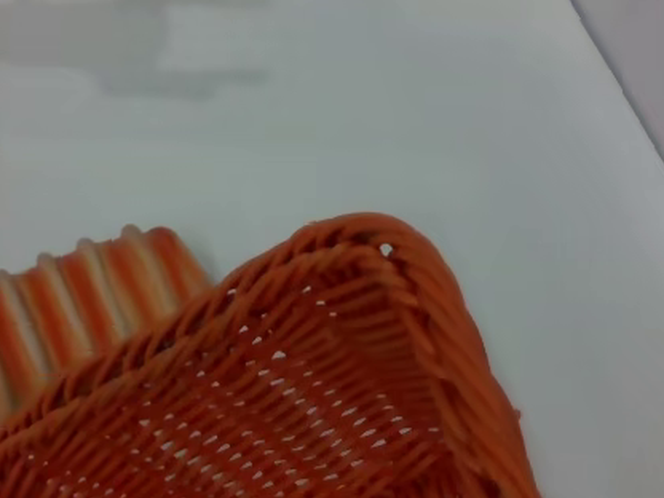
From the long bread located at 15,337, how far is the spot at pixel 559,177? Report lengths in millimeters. 270
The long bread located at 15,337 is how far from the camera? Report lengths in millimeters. 362
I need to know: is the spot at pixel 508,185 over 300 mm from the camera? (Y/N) Y.
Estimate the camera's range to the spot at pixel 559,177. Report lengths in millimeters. 483
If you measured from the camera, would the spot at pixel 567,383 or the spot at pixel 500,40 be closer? spot at pixel 567,383
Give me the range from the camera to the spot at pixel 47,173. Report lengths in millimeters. 473
